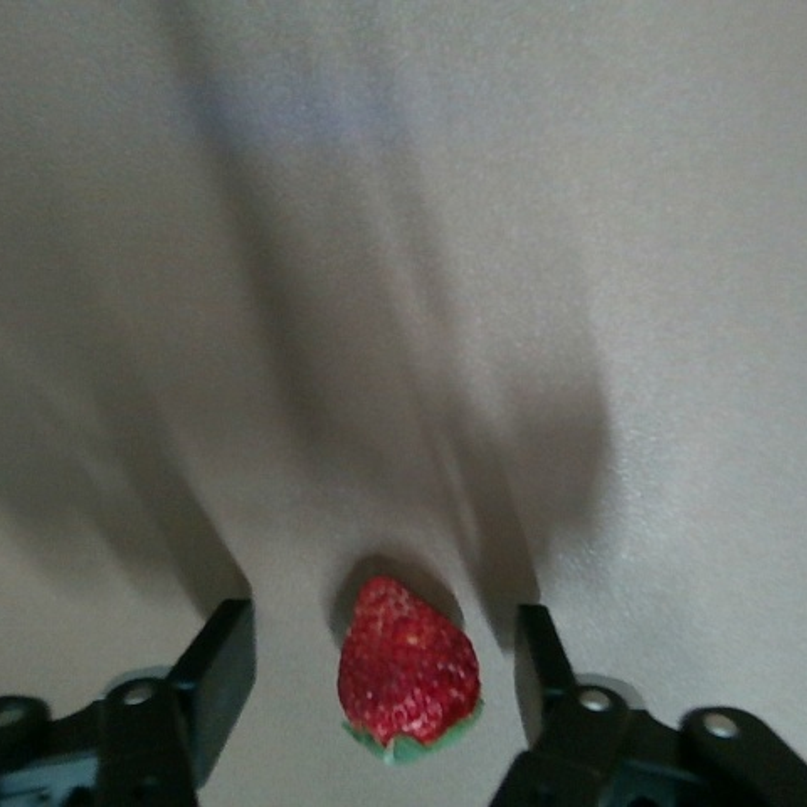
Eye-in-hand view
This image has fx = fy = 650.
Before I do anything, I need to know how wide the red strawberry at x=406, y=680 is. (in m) 0.031
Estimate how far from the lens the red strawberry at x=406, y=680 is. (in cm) 13.2
